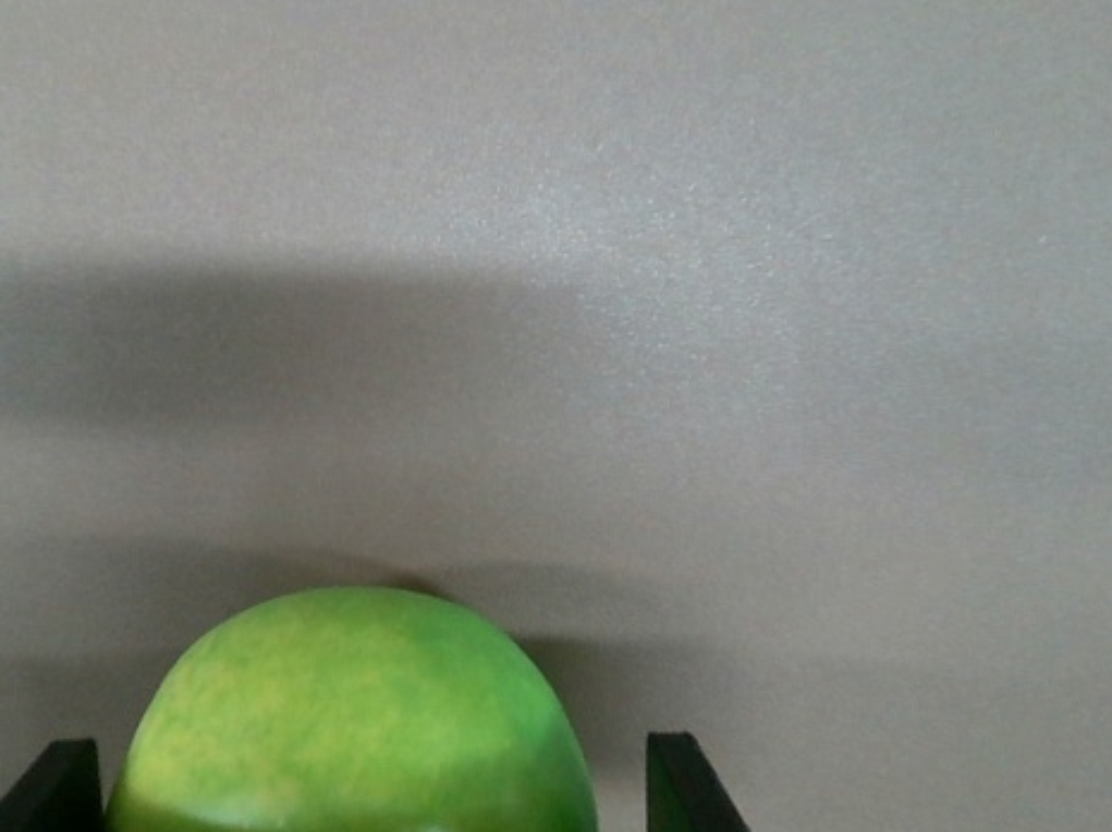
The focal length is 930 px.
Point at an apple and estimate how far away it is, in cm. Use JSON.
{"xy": [352, 802], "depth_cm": 12.6}
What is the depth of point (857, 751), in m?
0.188
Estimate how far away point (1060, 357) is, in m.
0.177
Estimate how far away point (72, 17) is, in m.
0.172
